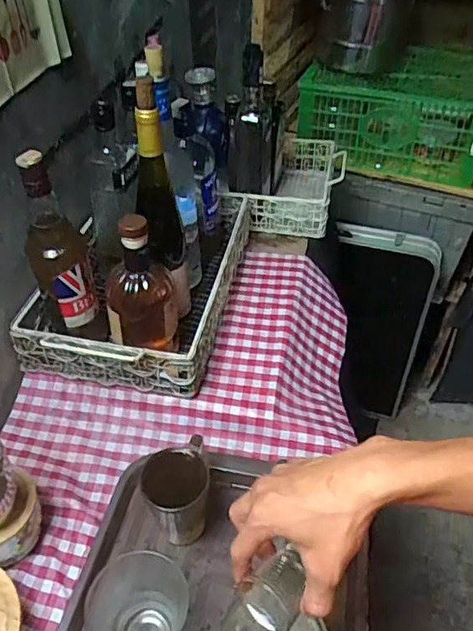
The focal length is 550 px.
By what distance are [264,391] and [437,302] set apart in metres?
0.831

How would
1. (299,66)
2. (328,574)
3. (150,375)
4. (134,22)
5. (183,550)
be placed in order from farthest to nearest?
(299,66)
(134,22)
(150,375)
(183,550)
(328,574)

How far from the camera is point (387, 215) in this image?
1265 millimetres

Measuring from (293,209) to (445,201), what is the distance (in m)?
0.414

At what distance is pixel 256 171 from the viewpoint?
104.8 centimetres

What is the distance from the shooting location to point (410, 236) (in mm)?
1219

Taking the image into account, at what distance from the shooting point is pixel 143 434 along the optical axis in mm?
732

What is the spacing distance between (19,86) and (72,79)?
150mm

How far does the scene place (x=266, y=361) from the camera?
0.777 m

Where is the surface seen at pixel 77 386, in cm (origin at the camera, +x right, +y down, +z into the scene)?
(-21.9, 9.8, 75.0)

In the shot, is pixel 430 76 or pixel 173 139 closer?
pixel 173 139

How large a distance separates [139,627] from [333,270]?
922 millimetres

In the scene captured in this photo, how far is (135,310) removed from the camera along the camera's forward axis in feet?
2.332

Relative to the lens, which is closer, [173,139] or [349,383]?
[173,139]

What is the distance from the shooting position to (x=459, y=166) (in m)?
1.175

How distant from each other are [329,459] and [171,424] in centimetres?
36.6

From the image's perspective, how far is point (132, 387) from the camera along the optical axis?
0.733 metres

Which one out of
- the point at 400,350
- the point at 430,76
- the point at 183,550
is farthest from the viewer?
the point at 400,350

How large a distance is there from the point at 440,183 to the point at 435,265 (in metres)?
0.182

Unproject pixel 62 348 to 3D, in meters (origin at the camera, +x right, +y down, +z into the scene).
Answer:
(-0.218, 0.041, 0.683)

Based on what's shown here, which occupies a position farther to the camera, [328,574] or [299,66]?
[299,66]

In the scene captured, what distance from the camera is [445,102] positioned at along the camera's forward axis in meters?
1.129

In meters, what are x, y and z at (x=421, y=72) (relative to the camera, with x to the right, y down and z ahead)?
(0.392, -0.515, 1.159)
